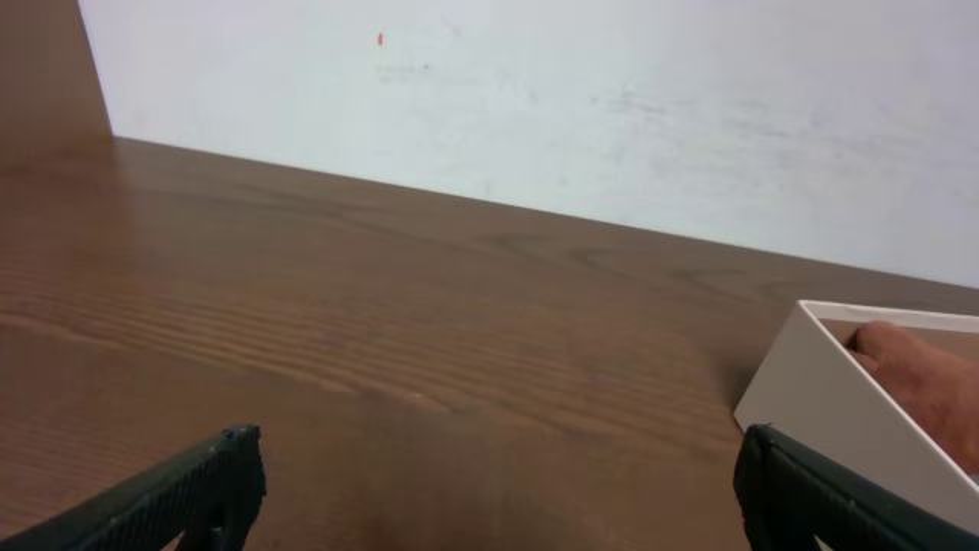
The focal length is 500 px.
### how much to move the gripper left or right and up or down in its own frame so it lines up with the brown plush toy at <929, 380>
right: 23.9 cm / down: 9.7 cm

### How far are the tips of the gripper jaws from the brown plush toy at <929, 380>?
29.6 cm

